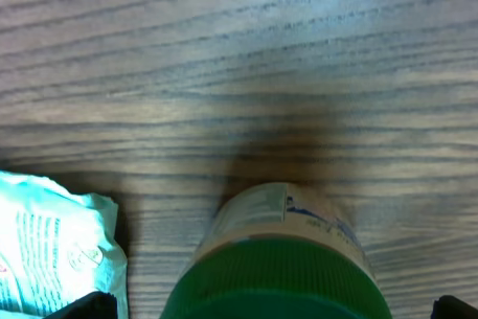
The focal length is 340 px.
Tell me the sideways offset of the packet at column 35, row 251 relative to the end effector.
9.4 centimetres left
how far the green-lidded jar at column 276, row 313 from gripper fingers
~2.5 centimetres
Ignoring left-right and up-down, how far ahead of the fingers along the tool axis is the packet at column 35, row 251?
~3.7 centimetres
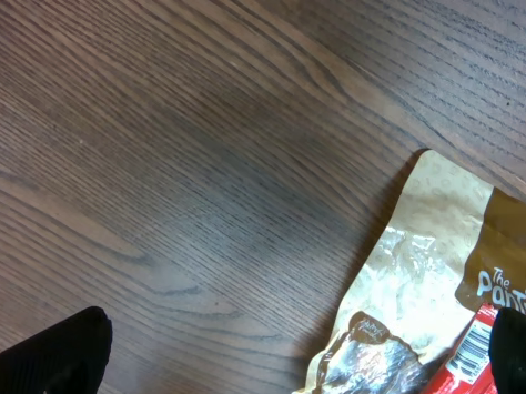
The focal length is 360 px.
Tell me the sideways offset of the packet at column 473, row 250 relative to the end effector.
9.5 centimetres right
how far the barcode at column 467, row 364 from gripper fingers
~13.7 centimetres
Ignoring left-right and up-down, how far ahead of the fingers along the tool axis is the packet at column 473, row 250?
~9.0 centimetres
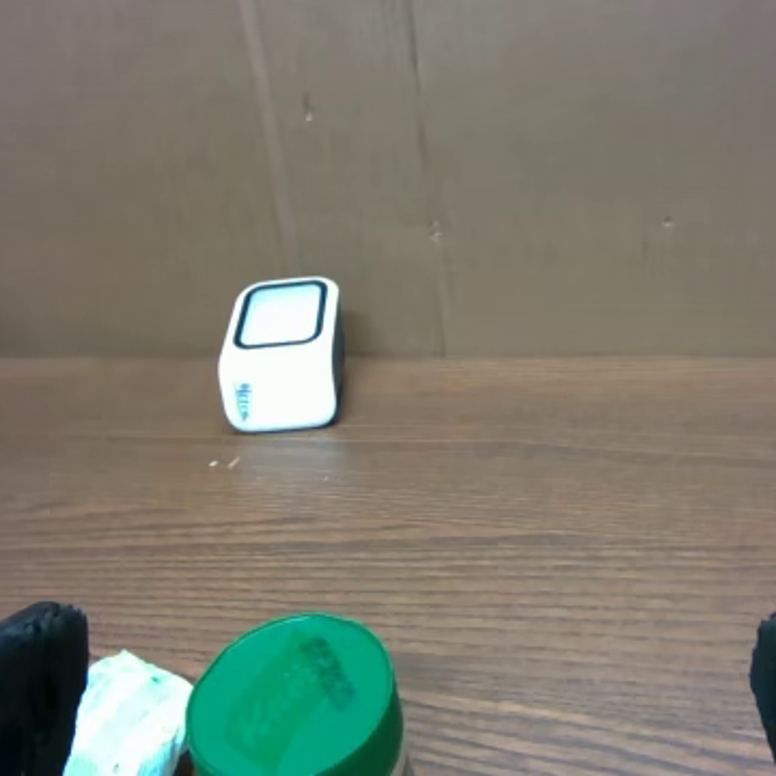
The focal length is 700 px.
Tell me the sideways offset of the jar at column 292, row 714 relative to the end effector.
4.0 centimetres left
Ignoring left-right and up-down, how far ahead of the fingers along the tool axis is the jar at column 292, row 714?
~7.9 centimetres
